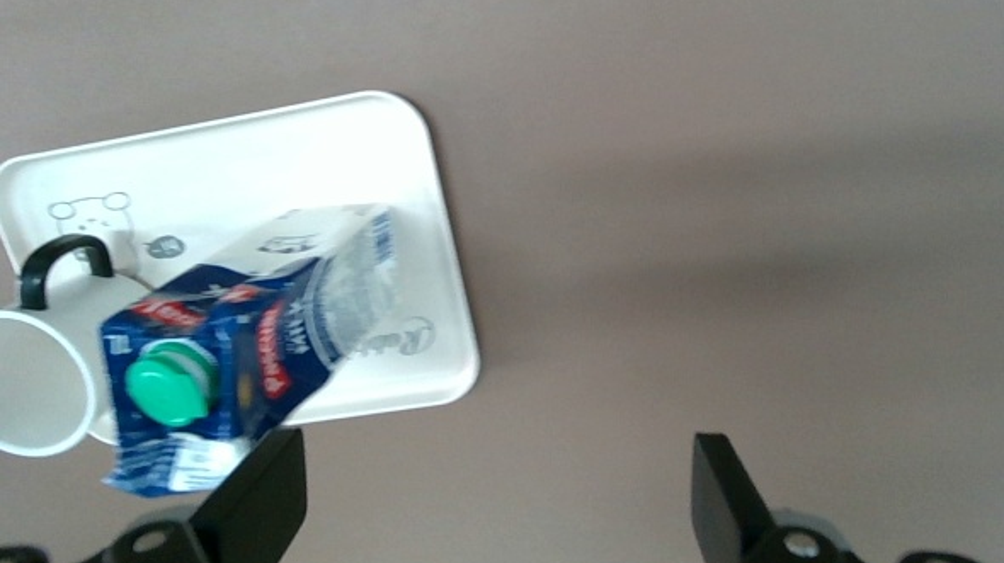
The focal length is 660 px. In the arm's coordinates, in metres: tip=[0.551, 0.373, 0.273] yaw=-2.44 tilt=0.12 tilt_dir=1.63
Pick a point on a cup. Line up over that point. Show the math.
Cup: pixel (55, 386)
Spot straight below the gripper: (558, 211)
Gap right in the image ~ -0.347 m
Gap up in the image ~ -0.116 m
Image right, in the arm's axes = (cos(yaw), sin(yaw)) = (cos(-2.44), sin(-2.44)) = (-0.764, -0.645)
Image up, in the arm's axes = (-sin(yaw), cos(yaw)) = (0.645, -0.764)
Move = gap right * image right + gap up * image up = -0.347 * (-0.764, -0.645) + (-0.116) * (0.645, -0.764) = (0.190, 0.312) m
New position = tip + move = (0.551, 0.373) + (0.190, 0.312) = (0.741, 0.685) m
Length of the move = sqrt(0.190**2 + 0.312**2) = 0.365 m
Already lined up (within 0.02 m)? 0.365 >= 0.02, so no
